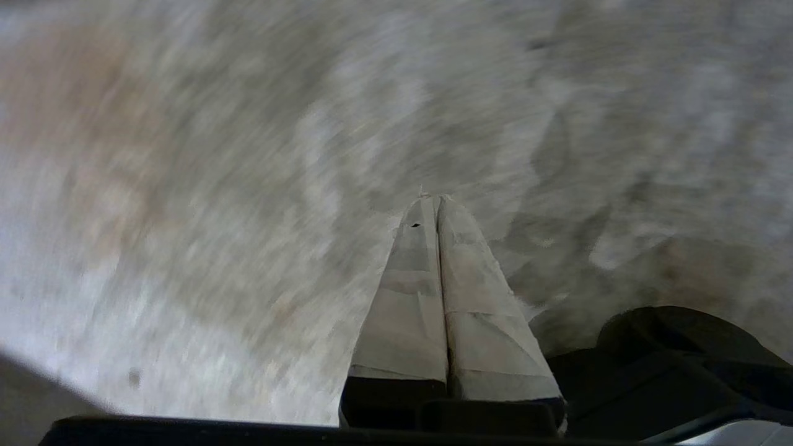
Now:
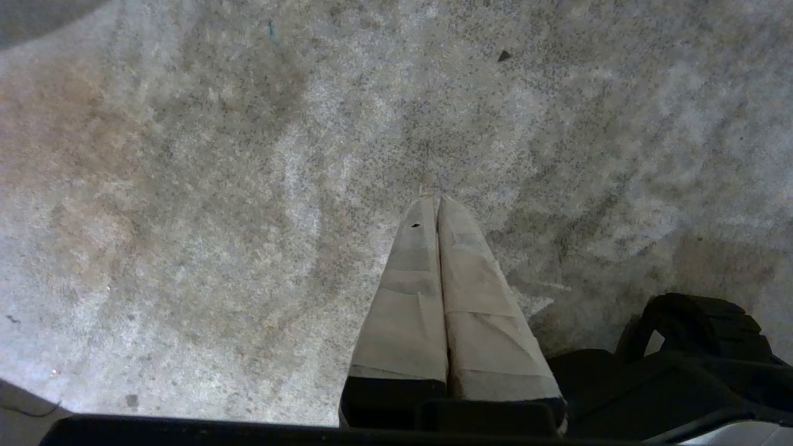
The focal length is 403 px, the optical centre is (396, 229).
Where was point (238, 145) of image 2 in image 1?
[260, 121]
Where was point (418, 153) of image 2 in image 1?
[443, 139]
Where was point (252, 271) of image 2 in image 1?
[266, 250]
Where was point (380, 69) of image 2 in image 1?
[410, 52]
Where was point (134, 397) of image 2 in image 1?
[136, 374]
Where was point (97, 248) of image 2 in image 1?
[108, 220]
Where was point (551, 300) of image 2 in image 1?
[565, 295]
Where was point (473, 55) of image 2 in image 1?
[503, 43]
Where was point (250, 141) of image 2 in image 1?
[272, 118]
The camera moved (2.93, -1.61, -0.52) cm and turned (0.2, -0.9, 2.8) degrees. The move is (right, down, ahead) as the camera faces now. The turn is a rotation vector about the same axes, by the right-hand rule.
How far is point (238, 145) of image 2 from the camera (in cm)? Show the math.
In image 1: (260, 121)
Lens distortion: small
Without the rotation = (260, 121) rotated by (-0.2, 0.9, -2.8) degrees = (262, 130)
Disparity in x = 262 − 238 = 24 px
Pixels from centre = 262 − 396 = -134 px
Depth = (focal length × move right − pixels from centre × move ahead) ÷ disparity = (403 × 2.93 − (-134) × (-0.52)) ÷ 24 = (1180.79 − 69.68) ÷ 24 = 1111.11 ÷ 24 = 46.3 cm
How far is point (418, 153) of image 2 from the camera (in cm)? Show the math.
In image 1: (443, 139)
Lens distortion: small
Without the rotation = (443, 139) rotated by (-0.2, 0.9, -2.8) degrees = (445, 138)
Disparity in x = 445 − 418 = 27 px
Pixels from centre = 445 − 396 = 49 px
Depth = (focal length × move right − pixels from centre × move ahead) ÷ disparity = (403 × 2.93 − 49 × (-0.52)) ÷ 27 = (1180.79 − (-25.48)) ÷ 27 = 1206.27 ÷ 27 = 44.7 cm
